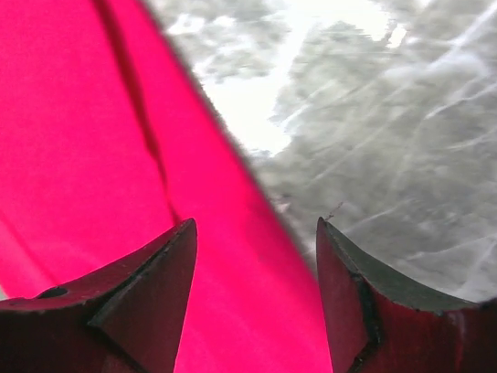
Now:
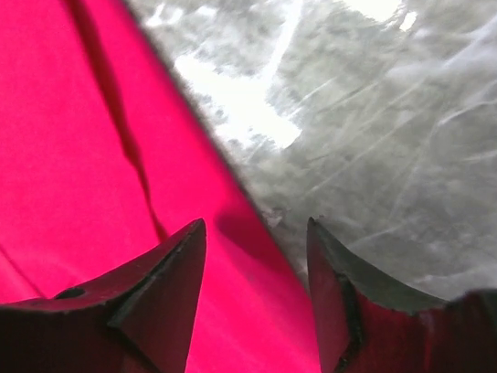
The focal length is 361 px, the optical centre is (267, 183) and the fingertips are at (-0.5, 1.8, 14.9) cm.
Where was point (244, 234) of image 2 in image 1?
[255, 219]
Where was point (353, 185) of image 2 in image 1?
[353, 172]
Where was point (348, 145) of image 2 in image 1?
[349, 137]
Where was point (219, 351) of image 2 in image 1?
[228, 332]
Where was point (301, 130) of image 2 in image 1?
[308, 124]
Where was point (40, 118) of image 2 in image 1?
[65, 116]
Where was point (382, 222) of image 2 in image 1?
[379, 205]
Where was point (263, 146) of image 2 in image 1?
[273, 140]
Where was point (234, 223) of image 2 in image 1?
[245, 209]
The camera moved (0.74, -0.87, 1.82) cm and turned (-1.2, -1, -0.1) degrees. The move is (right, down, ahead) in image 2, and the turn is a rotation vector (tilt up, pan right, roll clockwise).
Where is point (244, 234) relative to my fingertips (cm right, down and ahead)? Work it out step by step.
Match in image 1: (255, 219)
Lens distortion: small
With the camera's turn undone = (255, 219) rotated by (1.2, 1, 0.1) degrees = (261, 211)
Disparity in y = 211 − 234 = -23 px
Pixels from centre = 211 − 183 = 28 px
Depth = (focal length × move down − pixels from centre × move ahead) ÷ disparity = (361 × (-0.87) − 28 × 1.82) ÷ (-23) = (-314.07 − 50.96) ÷ (-23) = -365.03 ÷ (-23) = 15.9 cm
Right of the camera = (x − centre x) × depth ÷ focal length = (244 − 267) × 15.9 ÷ 361 = -1.0 cm
Down from the camera = (y − centre y) × depth ÷ focal length = (234 − 183) × 15.9 ÷ 361 = 2.2 cm
From the fingertips = (right, down, depth) − fingertips = (-1.0, 2.2, 15.9) − (-0.5, 1.8, 14.9) = (-0.5, 0.4, 1.0) cm
If I closed now, would that point be between the fingertips? yes
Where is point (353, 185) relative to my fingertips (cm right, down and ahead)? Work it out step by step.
Match in image 1: (353, 172)
Lens distortion: small
With the camera's turn undone = (353, 172) rotated by (1.2, 1, 0.1) degrees = (360, 165)
Disparity in y = 165 − 185 = -20 px
Pixels from centre = 165 − 183 = -18 px
Depth = (focal length × move down − pixels from centre × move ahead) ÷ disparity = (361 × (-0.87) − (-18) × 1.82) ÷ (-20) = (-314.07 − (-32.76)) ÷ (-20) = -281.31 ÷ (-20) = 14.1 cm
Right of the camera = (x − centre x) × depth ÷ focal length = (353 − 267) × 14.1 ÷ 361 = 3.4 cm
Down from the camera = (y − centre y) × depth ÷ focal length = (185 − 183) × 14.1 ÷ 361 = 0.1 cm
From the fingertips = (right, down, depth) − fingertips = (3.4, 0.1, 14.1) − (-0.5, 1.8, 14.9) = (3.9, -1.7, -0.8) cm
If I closed now, would that point be between the fingertips? maybe
